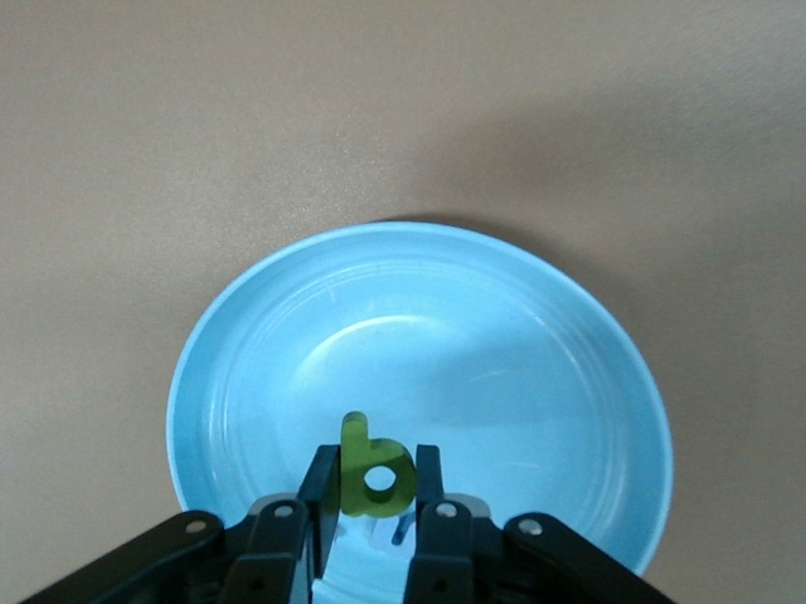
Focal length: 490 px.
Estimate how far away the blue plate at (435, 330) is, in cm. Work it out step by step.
Real span ≈ 18.1 cm
Edge pixels: (180, 356), (664, 414)
Span in the image = sqrt((664 - 180)^2 + (414 - 356)^2) = 487 px
Distance from the camera = focal length * real span / span in the image = 490 * 18.1 / 487 = 18.2 cm
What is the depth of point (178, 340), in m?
0.222
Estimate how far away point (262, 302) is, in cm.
19.6
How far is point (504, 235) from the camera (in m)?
0.190
